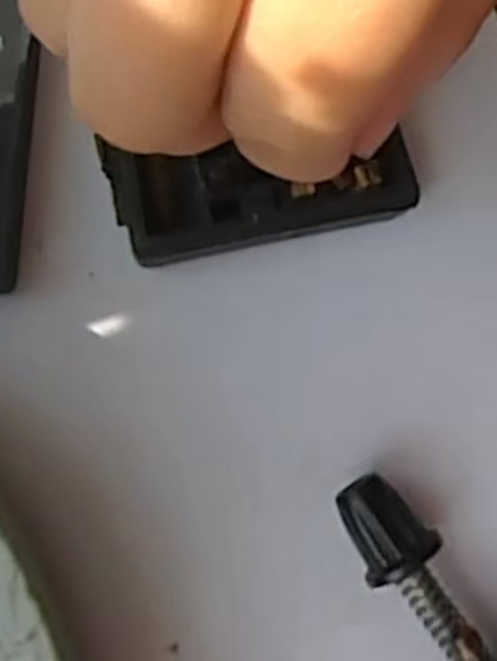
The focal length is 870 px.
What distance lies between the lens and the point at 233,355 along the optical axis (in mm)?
171

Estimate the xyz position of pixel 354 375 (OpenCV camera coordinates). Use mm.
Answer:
(20, 8, 171)

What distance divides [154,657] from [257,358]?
55 millimetres

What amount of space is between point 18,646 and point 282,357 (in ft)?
0.226

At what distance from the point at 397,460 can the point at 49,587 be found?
0.066m

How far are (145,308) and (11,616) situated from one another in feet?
0.200

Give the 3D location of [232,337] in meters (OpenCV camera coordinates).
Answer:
(-0.004, 0.001, 0.172)

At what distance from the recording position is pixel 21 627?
5.36 inches

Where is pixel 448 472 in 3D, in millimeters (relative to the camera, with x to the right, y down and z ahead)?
(36, 25, 169)

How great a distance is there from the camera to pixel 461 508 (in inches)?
6.62

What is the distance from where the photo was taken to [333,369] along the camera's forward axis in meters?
0.171

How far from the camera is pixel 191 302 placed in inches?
6.79

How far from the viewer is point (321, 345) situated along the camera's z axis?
172 millimetres

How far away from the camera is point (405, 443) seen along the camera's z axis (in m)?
0.169

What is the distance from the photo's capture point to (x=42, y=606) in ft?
0.452

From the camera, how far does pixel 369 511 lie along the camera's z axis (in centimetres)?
15.6
